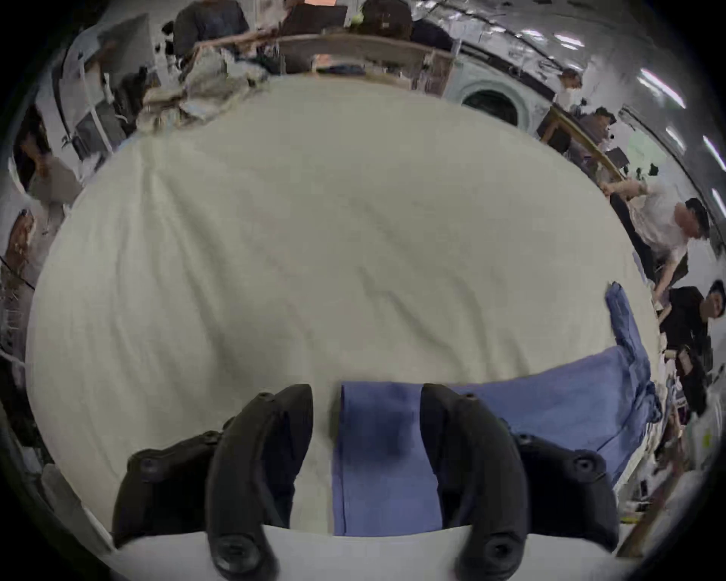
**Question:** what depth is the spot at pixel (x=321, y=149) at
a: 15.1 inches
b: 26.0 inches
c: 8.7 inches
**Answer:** c

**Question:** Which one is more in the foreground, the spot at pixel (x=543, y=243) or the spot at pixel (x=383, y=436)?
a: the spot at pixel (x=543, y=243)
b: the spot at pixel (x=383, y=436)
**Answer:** b

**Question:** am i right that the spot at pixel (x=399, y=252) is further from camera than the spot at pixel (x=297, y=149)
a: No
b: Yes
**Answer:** a

